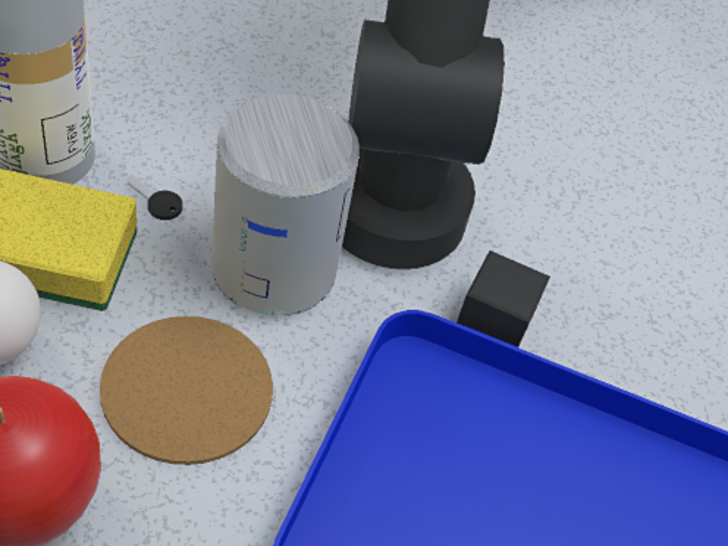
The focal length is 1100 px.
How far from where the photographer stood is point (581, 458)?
598 mm

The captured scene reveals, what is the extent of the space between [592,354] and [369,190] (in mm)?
163

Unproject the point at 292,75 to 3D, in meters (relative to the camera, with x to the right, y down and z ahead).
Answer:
(-0.049, -0.137, 0.762)

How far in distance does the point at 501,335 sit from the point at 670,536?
14.1 centimetres

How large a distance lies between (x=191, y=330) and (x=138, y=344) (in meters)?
0.030

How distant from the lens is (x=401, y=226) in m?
0.642

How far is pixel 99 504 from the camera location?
0.545 metres

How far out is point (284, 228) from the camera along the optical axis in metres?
0.567

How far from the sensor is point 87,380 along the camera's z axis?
0.588m

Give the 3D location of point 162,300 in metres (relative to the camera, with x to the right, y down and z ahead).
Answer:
(-0.116, 0.016, 0.628)

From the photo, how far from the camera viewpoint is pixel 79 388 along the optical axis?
0.585 metres

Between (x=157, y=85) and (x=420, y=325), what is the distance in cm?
25.7

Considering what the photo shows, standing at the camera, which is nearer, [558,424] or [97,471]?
[97,471]

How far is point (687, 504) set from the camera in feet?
1.933

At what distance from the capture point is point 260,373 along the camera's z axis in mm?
602
